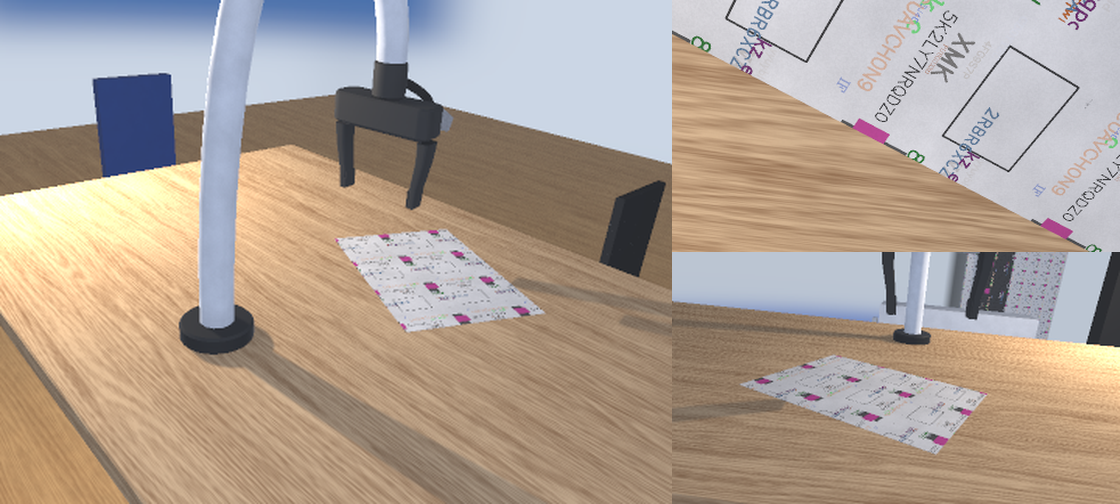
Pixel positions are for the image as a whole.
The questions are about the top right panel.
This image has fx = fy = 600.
[request] So how far away from us is the point at 921,234 in this picture? Roughly is fine.
[reply] 263 mm.
[request] Tell me how far into the scene the point at 735,98 sits, measured from the camera. Roughly is fine.
[reply] 232 mm.
[request] Please estimate how far the point at 820,121 lies from the point at 921,234. Roughly is fine.
[reply] 69 mm.
[request] Which lies at the greater depth: the point at 1044,57 or the point at 965,198?
[reply] The point at 965,198.
